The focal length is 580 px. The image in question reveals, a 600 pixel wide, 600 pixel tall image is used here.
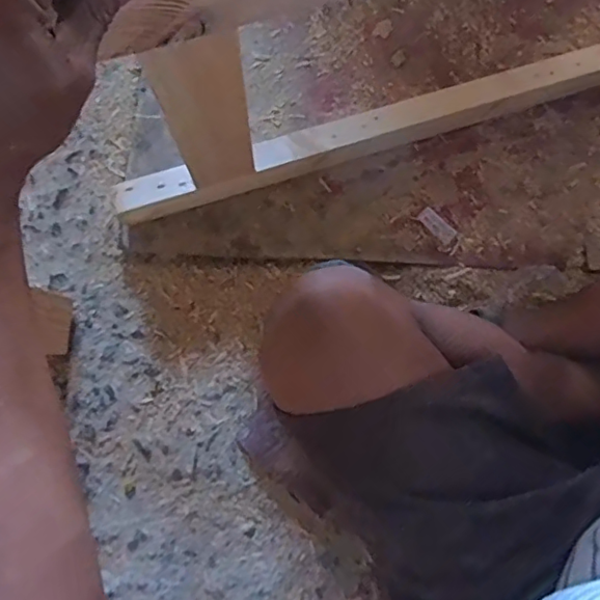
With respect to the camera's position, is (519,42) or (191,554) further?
(519,42)

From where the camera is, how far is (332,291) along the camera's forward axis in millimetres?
432

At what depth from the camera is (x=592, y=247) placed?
68.8cm

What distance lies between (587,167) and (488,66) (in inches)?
7.06

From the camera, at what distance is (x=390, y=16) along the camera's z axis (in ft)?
2.389

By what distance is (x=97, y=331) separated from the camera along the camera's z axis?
681 millimetres

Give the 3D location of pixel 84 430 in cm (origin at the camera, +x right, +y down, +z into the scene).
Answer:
(-23.4, 13.6, 66.0)

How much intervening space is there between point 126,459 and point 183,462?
6.3 cm

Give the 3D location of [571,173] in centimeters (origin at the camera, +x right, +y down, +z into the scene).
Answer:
(33.8, -15.9, 70.1)

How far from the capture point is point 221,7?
1.065 ft

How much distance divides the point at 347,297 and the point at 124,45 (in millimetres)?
228

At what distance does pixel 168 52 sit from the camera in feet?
1.158

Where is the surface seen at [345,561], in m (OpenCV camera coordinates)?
(0.047, 0.261, 0.642)

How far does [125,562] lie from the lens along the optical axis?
0.638 metres

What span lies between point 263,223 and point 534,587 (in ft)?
1.415

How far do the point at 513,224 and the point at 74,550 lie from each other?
1.903 feet

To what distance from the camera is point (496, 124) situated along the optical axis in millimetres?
706

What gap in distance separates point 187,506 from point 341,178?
0.403 m

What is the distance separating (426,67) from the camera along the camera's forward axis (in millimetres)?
718
